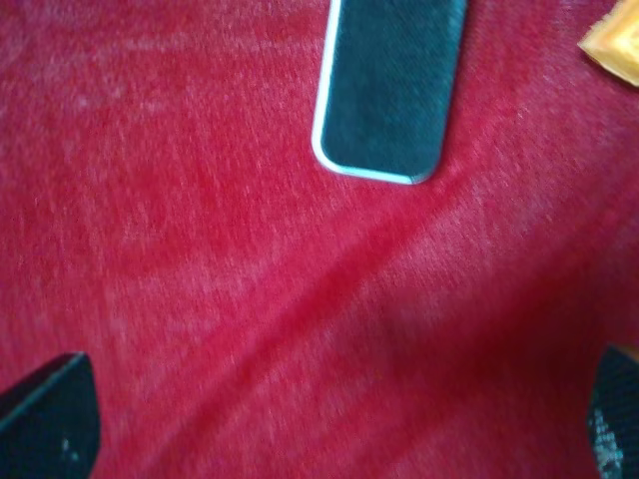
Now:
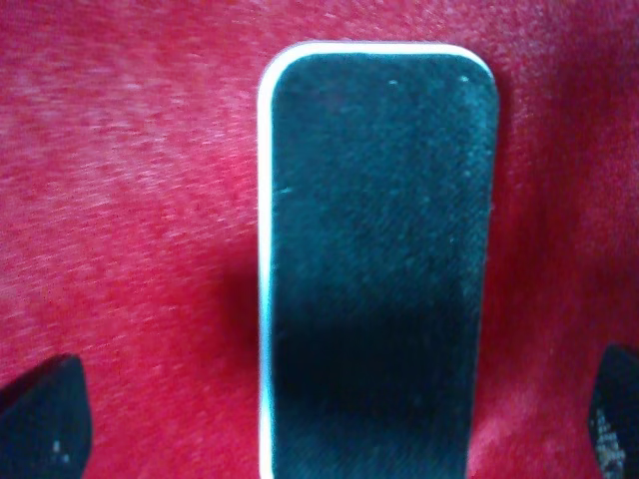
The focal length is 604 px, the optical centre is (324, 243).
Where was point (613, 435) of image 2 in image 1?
on the gripper
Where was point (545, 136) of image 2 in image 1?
out of view
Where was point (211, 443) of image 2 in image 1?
[281, 144]
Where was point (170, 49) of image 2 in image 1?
out of view
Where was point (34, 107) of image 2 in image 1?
out of view
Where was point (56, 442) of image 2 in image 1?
on the gripper
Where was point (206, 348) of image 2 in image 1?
[291, 76]
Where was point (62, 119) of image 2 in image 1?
out of view
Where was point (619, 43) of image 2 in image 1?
out of view
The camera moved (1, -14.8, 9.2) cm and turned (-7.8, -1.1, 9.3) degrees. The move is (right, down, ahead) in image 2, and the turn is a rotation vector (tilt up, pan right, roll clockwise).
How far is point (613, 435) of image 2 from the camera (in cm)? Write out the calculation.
Same point in image 1: it moves with the camera, so can't triangulate
Depth: about 11.5 cm
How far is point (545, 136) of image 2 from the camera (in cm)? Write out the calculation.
Same point in image 1: out of view, so can't triangulate
Depth: about 17.7 cm
